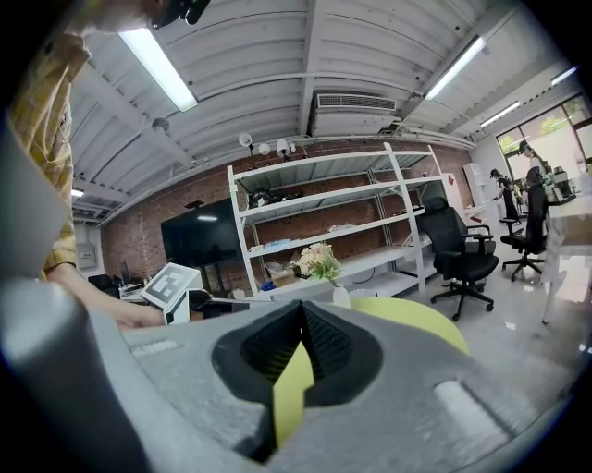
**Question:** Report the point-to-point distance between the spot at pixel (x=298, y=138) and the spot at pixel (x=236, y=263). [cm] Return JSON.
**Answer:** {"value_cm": 234}

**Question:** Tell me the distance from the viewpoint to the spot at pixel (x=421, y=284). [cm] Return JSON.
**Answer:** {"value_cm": 152}

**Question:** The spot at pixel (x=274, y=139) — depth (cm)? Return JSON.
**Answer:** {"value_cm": 242}

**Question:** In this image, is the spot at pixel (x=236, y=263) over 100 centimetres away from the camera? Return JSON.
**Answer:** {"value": true}

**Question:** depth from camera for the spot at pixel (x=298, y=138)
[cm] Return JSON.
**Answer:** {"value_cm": 214}

